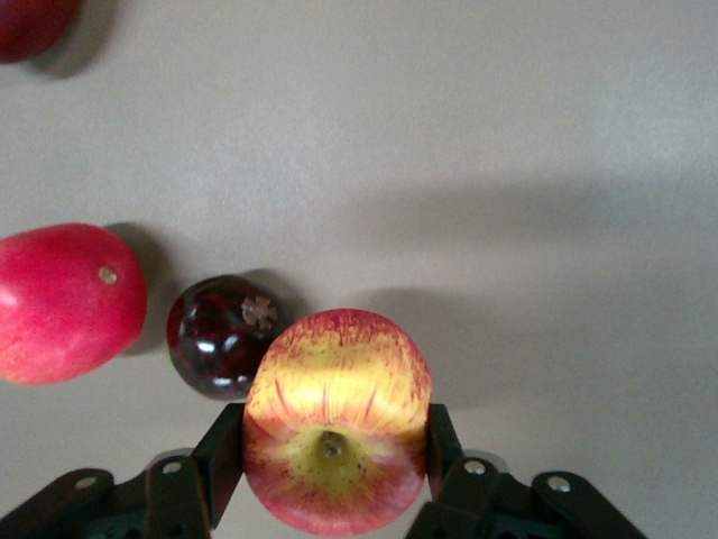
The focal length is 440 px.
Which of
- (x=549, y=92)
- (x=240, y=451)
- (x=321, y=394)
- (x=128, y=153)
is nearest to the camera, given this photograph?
(x=321, y=394)

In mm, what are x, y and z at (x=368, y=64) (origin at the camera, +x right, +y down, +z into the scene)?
(3, -104, 214)

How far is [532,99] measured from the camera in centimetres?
21.1

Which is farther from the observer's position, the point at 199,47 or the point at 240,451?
the point at 199,47

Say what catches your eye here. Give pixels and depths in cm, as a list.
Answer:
- plain red apple (62,302): 18.2 cm
- dark round fruit (222,337): 18.9 cm

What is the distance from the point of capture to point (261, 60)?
21.7 centimetres

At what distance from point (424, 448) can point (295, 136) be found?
16.1 centimetres

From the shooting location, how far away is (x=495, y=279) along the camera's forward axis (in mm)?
227

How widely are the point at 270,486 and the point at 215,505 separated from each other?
0.060 feet

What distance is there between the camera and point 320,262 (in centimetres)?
23.3

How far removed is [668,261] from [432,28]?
6.53 inches

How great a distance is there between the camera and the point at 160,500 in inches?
3.79

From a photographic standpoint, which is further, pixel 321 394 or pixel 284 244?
pixel 284 244

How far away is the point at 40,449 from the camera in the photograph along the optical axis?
0.878 feet

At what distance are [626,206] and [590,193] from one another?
1.9 centimetres

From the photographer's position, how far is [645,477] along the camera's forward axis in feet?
0.787

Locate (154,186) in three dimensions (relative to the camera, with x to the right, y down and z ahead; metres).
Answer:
(-0.112, -0.047, 0.233)

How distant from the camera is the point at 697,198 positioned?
0.213 m
